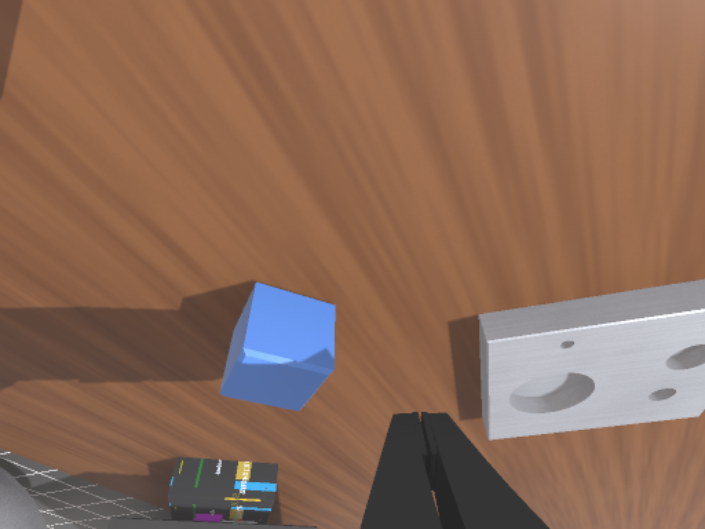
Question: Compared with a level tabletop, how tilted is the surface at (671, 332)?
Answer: approx. 0°

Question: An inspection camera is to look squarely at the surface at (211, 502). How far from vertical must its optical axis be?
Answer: approx. 2°

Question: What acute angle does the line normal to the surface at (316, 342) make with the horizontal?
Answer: approx. 0°

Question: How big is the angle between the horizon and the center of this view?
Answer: approx. 46°

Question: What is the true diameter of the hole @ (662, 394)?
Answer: approx. 0.009m

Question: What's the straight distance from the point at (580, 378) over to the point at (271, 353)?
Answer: approx. 0.118m

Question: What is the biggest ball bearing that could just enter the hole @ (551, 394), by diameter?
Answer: approx. 0.029m

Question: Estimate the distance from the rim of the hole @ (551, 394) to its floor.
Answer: approx. 0.007m

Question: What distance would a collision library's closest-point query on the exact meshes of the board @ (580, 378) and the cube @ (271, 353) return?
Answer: approx. 0.047m

